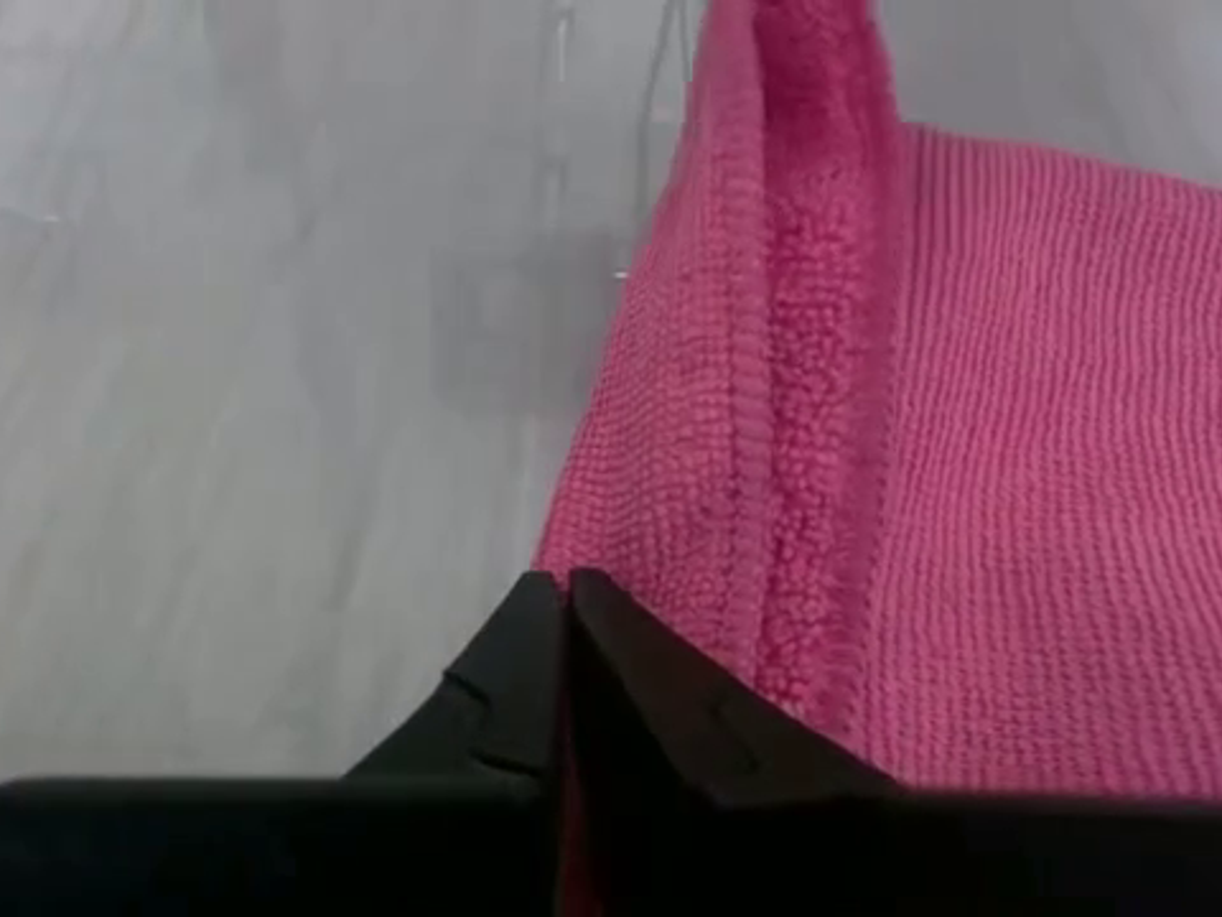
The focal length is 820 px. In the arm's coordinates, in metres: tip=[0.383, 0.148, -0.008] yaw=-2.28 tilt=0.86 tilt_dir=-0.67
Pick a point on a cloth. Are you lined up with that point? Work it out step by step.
Cloth: at (933, 475)
Where the gripper would land if it went straight down: (570, 622)
Gap right in the picture ≈ 0.056 m
Gap up in the picture ≈ 0.022 m
Picture right, in the arm's axes = (cos(yaw), sin(yaw)) = (cos(-2.28), sin(-2.28)) = (-0.651, -0.759)
Picture up, in the arm's axes = (-sin(yaw), cos(yaw)) = (0.759, -0.651)
Move = gap right * picture right + gap up * picture up = 0.056 * (-0.651, -0.759) + 0.022 * (0.759, -0.651) = (-0.020, -0.057) m
Goal = tip + move = (0.383, 0.148) + (-0.020, -0.057) = (0.363, 0.091) m
Distance to move = sqrt((-0.020)^2 + (-0.057)^2) = 0.060 m
Lined up (within 0.02 m)? 0.060 >= 0.02, so no
